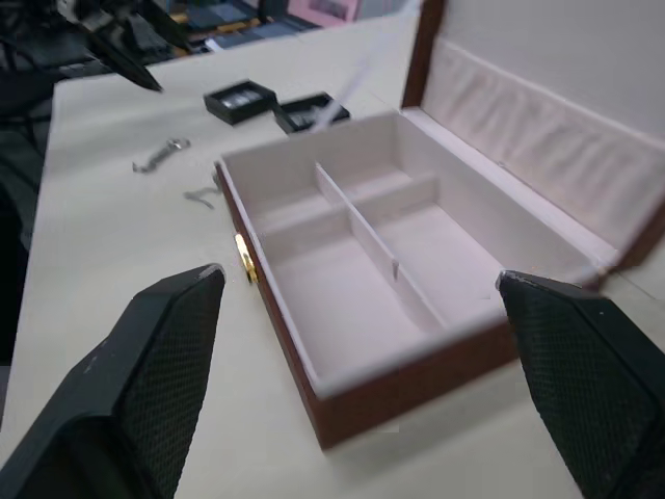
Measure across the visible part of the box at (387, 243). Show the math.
True size ≈ 21.8 cm
Endpoints: (275, 329), (573, 101)
Size in the image = sqrt((573 - 275)^2 + (329 - 101)^2) = 375 px
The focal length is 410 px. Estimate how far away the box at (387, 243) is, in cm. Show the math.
Distance = focal length * true size / size in the image = 410 * 21.8 / 375 = 23.8 cm
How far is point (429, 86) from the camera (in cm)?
35.2
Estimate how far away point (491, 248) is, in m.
0.290
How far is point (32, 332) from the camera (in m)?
0.281
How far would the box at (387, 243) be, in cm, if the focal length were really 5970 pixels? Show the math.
Distance = focal length * true size / size in the image = 5970 * 21.8 / 375 = 347.1 cm
